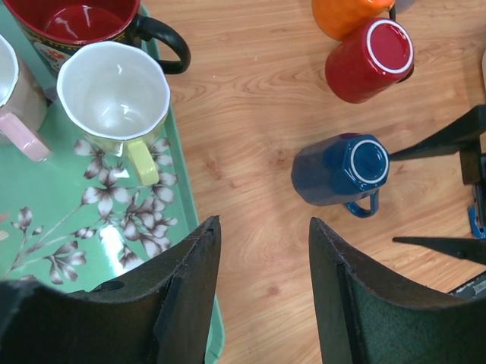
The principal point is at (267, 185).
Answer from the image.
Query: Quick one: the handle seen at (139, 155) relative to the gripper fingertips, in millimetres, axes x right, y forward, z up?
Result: (-106, 126, 43)
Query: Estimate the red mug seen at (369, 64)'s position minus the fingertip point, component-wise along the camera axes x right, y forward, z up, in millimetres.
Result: (125, 246, 164)
